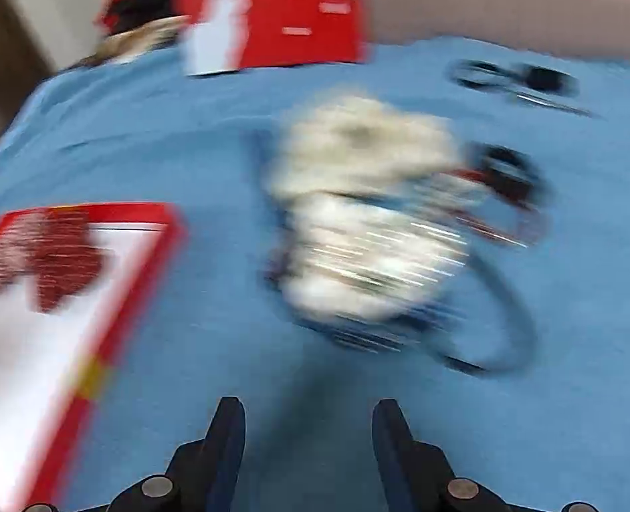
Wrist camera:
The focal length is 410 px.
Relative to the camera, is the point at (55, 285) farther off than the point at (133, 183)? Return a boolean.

False

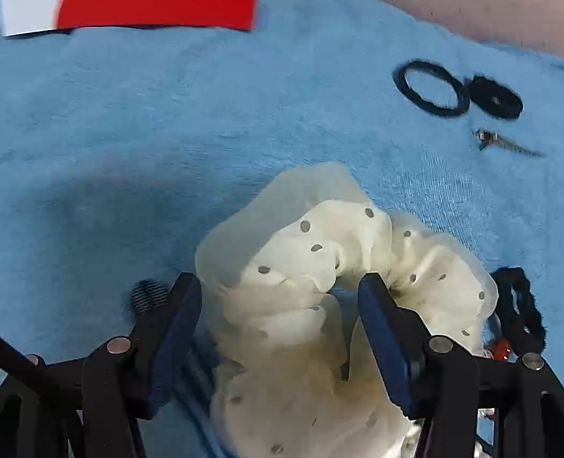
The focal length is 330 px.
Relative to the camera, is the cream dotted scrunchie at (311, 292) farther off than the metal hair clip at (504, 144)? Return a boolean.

False

